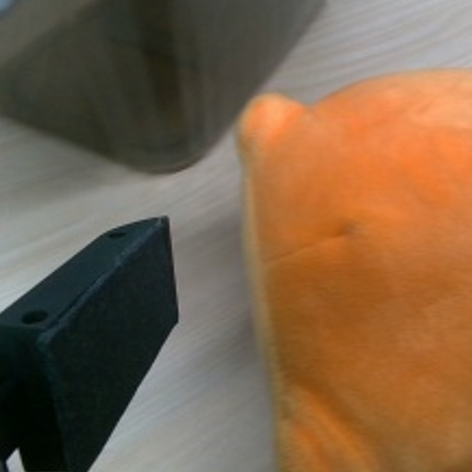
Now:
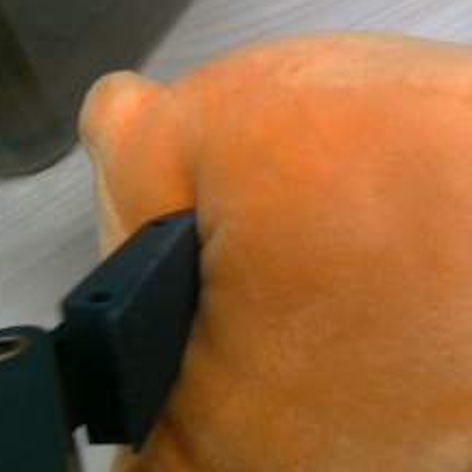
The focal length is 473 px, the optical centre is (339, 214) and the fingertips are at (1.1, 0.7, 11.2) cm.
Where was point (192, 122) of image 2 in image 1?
[335, 142]
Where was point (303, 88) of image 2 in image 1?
[433, 126]
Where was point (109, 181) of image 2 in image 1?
[258, 183]
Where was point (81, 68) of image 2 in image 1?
[214, 90]
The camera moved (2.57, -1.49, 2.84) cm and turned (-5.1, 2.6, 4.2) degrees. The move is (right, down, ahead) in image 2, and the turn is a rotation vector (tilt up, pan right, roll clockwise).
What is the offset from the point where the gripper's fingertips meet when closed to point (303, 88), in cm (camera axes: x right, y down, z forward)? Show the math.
In image 1: (433, 126)
Lens distortion: small
Without the rotation = (433, 126) rotated by (5.1, -2.6, -4.2) degrees = (404, 76)
Disparity in x = 404 - 303 = 101 px
Pixels from centre = 404 - 339 = 65 px
Depth = (focal length * move right - pixels from centre * move ahead) / disparity = (473 * 2.57 - 65 * 2.84) / 101 = (1215.61 - 184.6) / 101 = 1031.01 / 101 = 10.2 cm
Right of the camera = (x - centre x) * depth / focal length = (303 - 339) * 10.2 / 473 = -0.8 cm
Down from the camera = (y - centre y) * depth / focal length = (88 - 214) * 10.2 / 473 = -2.7 cm
Offset = (right, down, depth) - fingertips = (-0.8, -2.7, 10.2) - (1.1, 0.7, 11.2) = (-1.9, -3.4, -1.0) cm
Between the fingers? no
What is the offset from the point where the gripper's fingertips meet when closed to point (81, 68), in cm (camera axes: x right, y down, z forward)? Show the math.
In image 1: (214, 90)
Lens distortion: small
Without the rotation = (214, 90) rotated by (5.1, -2.6, -4.2) degrees = (176, 53)
Disparity in x = 176 - 81 = 95 px
Pixels from centre = 176 - 339 = -163 px
Depth = (focal length * move right - pixels from centre * move ahead) / disparity = (473 * 2.57 - (-163) * 2.84) / 95 = (1215.61 - (-462.92)) / 95 = 1678.53 / 95 = 17.7 cm
Right of the camera = (x - centre x) * depth / focal length = (81 - 339) * 17.7 / 473 = -9.7 cm
Down from the camera = (y - centre y) * depth / focal length = (68 - 214) * 17.7 / 473 = -5.5 cm
Offset = (right, down, depth) - fingertips = (-9.7, -5.5, 17.7) - (1.1, 0.7, 11.2) = (-10.8, -6.2, 6.5) cm
Between the fingers? no
